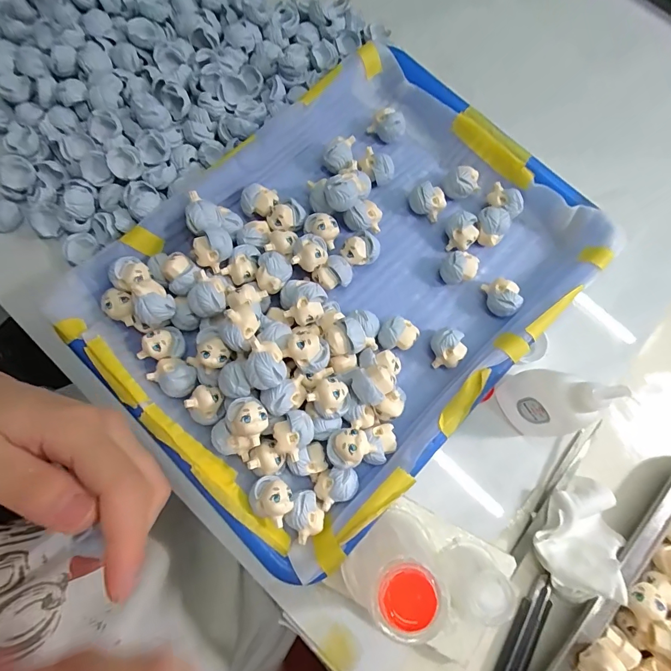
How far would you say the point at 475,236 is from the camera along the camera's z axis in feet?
0.952

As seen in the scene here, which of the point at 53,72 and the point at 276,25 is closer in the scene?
the point at 53,72

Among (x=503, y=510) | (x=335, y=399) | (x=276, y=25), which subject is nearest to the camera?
(x=335, y=399)

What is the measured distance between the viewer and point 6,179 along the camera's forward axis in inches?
11.17

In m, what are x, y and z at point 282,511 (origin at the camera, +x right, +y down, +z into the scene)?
(-0.031, 0.103, 0.227)

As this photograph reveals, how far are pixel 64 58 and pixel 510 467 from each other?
44.7 cm

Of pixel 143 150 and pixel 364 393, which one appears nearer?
pixel 364 393

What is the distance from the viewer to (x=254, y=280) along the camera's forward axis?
27.1cm

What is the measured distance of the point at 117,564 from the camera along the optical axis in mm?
147

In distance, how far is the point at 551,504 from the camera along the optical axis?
257 millimetres

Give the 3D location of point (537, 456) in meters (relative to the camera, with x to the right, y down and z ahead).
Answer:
(0.141, 0.085, 0.273)

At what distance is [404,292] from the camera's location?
292 millimetres

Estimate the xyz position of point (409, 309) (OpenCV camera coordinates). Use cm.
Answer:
(5.5, -1.9, 29.0)

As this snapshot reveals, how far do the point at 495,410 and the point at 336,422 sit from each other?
0.382 ft

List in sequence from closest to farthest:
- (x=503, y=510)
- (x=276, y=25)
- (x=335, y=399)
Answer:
(x=335, y=399), (x=503, y=510), (x=276, y=25)

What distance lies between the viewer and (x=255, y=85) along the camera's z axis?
319 mm

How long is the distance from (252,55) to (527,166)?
24.0 cm

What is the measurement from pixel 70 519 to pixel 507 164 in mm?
347

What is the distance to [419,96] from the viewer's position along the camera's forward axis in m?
0.324

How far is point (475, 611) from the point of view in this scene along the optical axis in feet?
0.696

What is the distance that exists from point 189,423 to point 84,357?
0.264 ft

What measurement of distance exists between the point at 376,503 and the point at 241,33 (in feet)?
1.211

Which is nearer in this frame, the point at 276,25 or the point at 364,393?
the point at 364,393
